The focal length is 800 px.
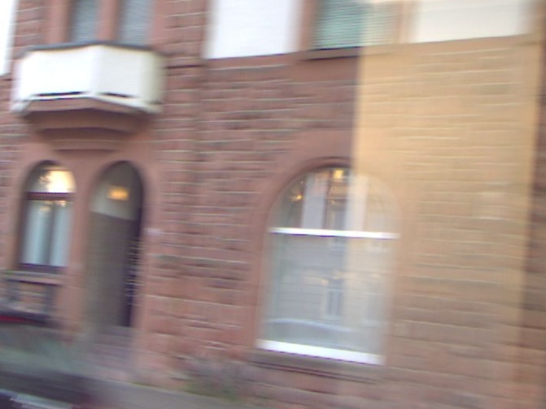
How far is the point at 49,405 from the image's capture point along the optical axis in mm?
3422

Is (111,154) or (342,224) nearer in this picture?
(342,224)

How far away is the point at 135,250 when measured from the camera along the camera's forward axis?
1525 cm

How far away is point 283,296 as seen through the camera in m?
12.6

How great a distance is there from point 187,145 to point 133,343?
3.64m

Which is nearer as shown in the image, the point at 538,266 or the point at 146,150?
the point at 538,266

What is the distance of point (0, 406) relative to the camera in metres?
3.24

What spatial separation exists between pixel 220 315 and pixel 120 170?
12.9 ft

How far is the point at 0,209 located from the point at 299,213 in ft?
19.8

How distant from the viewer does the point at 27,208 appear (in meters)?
15.3

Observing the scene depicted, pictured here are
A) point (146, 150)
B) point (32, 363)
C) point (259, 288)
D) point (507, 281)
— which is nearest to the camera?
point (32, 363)

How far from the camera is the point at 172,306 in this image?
515 inches

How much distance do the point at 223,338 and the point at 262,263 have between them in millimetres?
1313

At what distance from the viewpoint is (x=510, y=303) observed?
10745 mm

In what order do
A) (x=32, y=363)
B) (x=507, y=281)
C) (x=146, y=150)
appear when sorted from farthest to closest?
(x=146, y=150) > (x=507, y=281) > (x=32, y=363)

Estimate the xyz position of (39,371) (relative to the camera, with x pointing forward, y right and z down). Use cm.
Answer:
(370, -111, 76)

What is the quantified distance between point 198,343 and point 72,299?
2.74 meters

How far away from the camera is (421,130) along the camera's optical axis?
134 cm

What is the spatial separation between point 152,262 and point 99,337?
2.20 m

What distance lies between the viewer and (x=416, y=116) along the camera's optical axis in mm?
1332

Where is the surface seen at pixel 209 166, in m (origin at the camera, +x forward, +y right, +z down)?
(13.35, -1.06, -0.59)

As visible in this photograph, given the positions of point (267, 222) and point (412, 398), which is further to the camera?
point (267, 222)

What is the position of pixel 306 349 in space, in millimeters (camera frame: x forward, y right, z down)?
(12186, 510, 2129)
